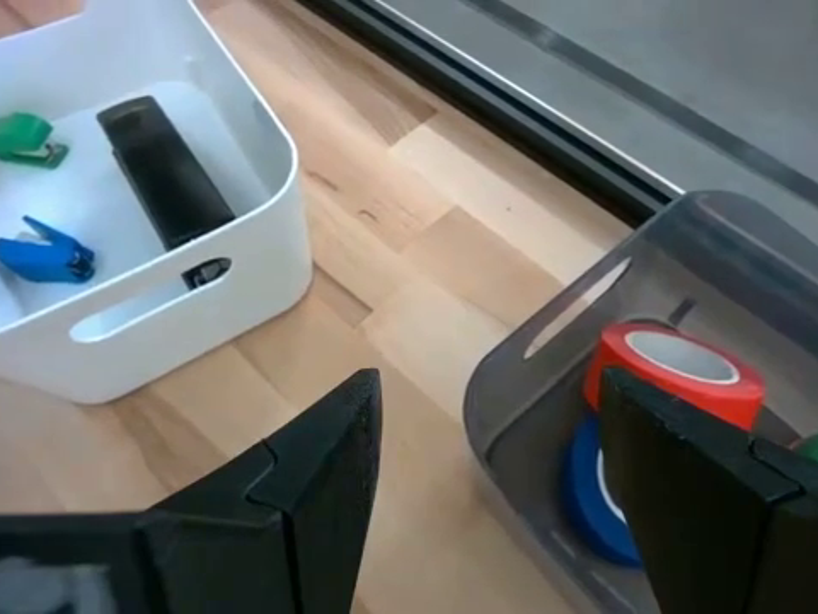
Camera's view: is leftward or rightward the way to push the small blue staple remover seen at (51,258) so it ends up touching the tape seen at (668,359)?
rightward
To drag the white bin seen at (86,340) toward the centre of the photo, which way should it be pulled, left or right?
right
After rotating the image 180 degrees, is the small blue staple remover seen at (51,258) on the right or left of the tape seen at (668,359)?
right
